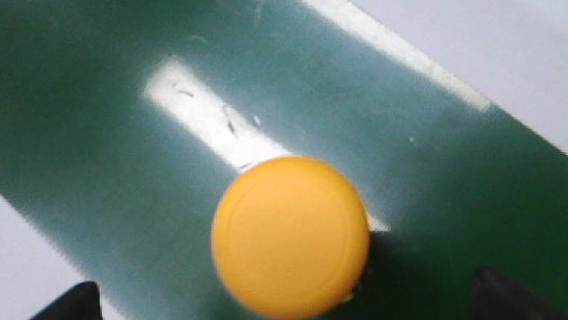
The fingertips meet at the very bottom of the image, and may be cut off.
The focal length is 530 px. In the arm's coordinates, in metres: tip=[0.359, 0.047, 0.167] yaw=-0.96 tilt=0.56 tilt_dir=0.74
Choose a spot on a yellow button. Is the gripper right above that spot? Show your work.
Yellow button: pixel (291, 235)
Going straight down, the gripper lands at: (297, 316)
Error right in the picture: about -0.001 m
Error up in the picture: about 0.018 m
Picture right, in the arm's axes = (cos(yaw), sin(yaw)) = (cos(-0.96), sin(-0.96)) = (0.574, -0.819)
Picture up, in the arm's axes = (-sin(yaw), cos(yaw)) = (0.819, 0.574)
Move = error right * picture right + error up * picture up = -0.001 * (0.574, -0.819) + 0.018 * (0.819, 0.574) = (0.014, 0.011) m
Target = tip + move = (0.359, 0.047) + (0.014, 0.011) = (0.373, 0.058) m
Length of the move = sqrt(0.014^2 + 0.011^2) = 0.018 m
Lined up (within 0.02 m)? 0.018 < 0.02, so yes
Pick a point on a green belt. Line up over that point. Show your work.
Green belt: pixel (69, 86)
Going straight down, the gripper lands at: (297, 316)
Error right in the picture: about -0.098 m
Error up in the picture: about 0.089 m
Picture right, in the arm's axes = (cos(yaw), sin(yaw)) = (cos(-0.96), sin(-0.96)) = (0.574, -0.819)
Picture up, in the arm's axes = (-sin(yaw), cos(yaw)) = (0.819, 0.574)
Move = error right * picture right + error up * picture up = -0.098 * (0.574, -0.819) + 0.089 * (0.819, 0.574) = (0.017, 0.131) m
Target = tip + move = (0.359, 0.047) + (0.017, 0.131) = (0.376, 0.178) m
Length of the move = sqrt(0.017^2 + 0.131^2) = 0.132 m
Lined up before the move (within 0.02 m)? 0.132 >= 0.02, so no
